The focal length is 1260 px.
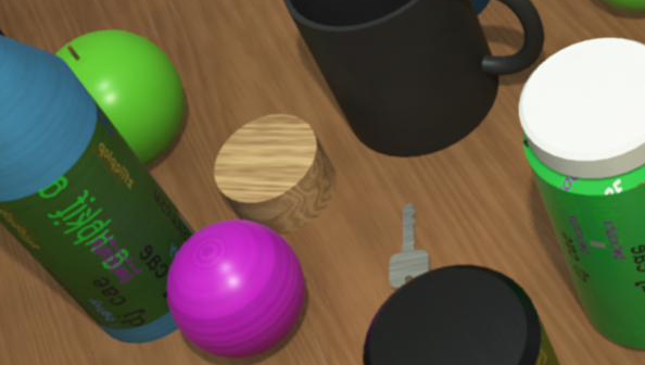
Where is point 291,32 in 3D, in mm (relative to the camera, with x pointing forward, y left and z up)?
(757, 19, 91)

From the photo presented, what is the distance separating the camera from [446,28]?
61.0cm

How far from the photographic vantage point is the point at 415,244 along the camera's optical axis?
630mm

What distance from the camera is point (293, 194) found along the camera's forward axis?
2.116 ft

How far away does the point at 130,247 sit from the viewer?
603 mm

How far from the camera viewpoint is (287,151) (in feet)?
2.156

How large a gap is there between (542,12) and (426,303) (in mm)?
285

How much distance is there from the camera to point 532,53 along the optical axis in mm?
627

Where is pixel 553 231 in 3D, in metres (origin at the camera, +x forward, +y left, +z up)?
(0.606, -0.112, -0.024)

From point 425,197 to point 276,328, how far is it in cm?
11.1

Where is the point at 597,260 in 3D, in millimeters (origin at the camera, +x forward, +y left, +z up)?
(498, -109, -31)

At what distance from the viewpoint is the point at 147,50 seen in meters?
0.696

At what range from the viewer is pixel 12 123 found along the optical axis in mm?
536

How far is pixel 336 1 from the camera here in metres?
0.672

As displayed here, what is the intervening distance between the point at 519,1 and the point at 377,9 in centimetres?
11.2
